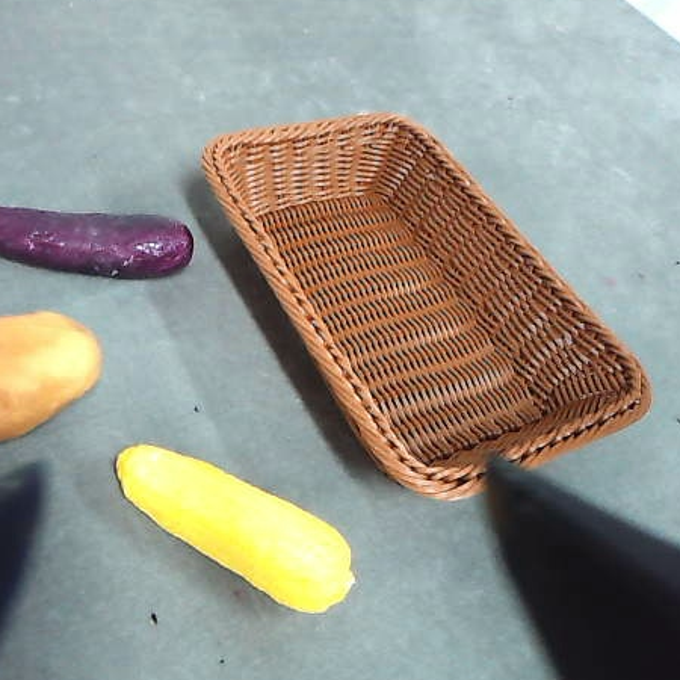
Checking alignment with the eggplant: does the arm go left or right? Reply in plain English.
My answer: left.
How far in front of the tool tip does the eggplant sit along the gripper's axis, ignoring sideways offset? (Unit: cm) Reply in plain English.
32.1 centimeters in the pointing direction.
